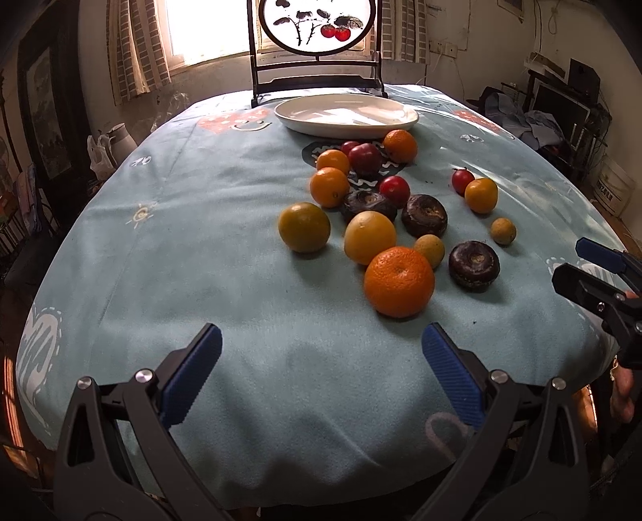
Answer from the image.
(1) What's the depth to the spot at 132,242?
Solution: 20.5 centimetres
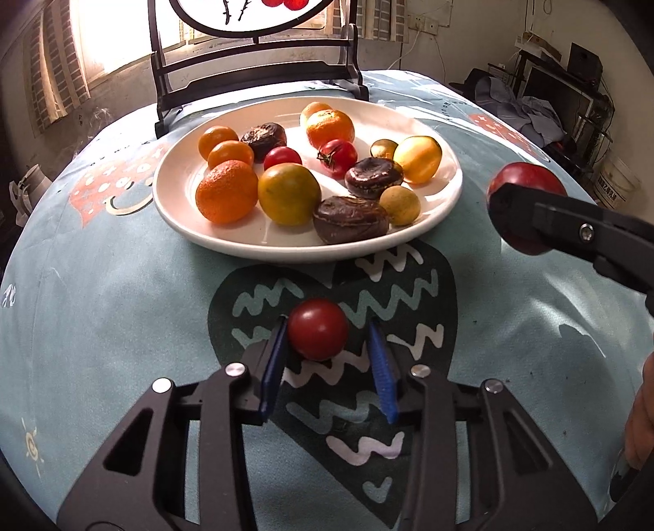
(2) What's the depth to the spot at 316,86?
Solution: 42.8 centimetres
